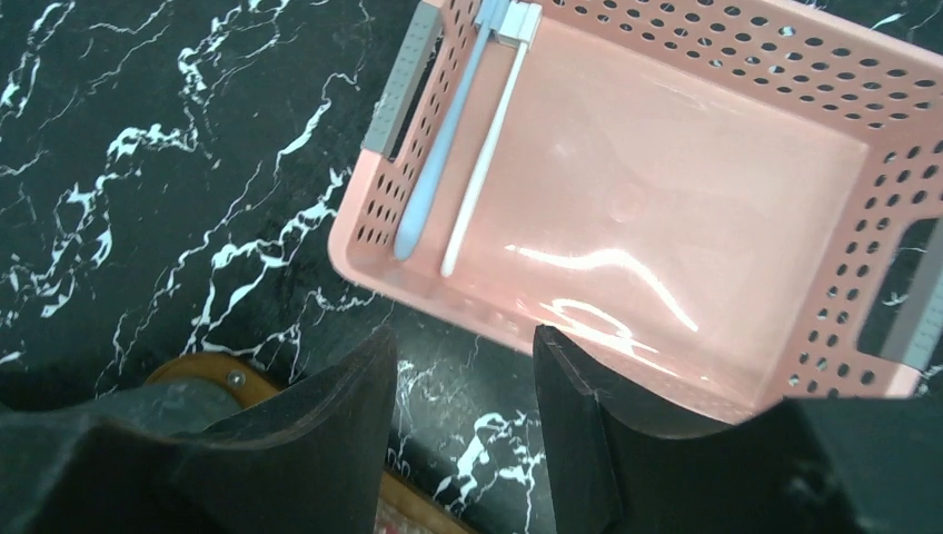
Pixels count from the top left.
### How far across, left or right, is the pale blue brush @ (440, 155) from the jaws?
Left by 1.0 centimetres.

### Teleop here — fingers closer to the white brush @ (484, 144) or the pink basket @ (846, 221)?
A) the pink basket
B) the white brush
B)

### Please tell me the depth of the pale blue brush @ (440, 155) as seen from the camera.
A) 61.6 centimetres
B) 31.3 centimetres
B)

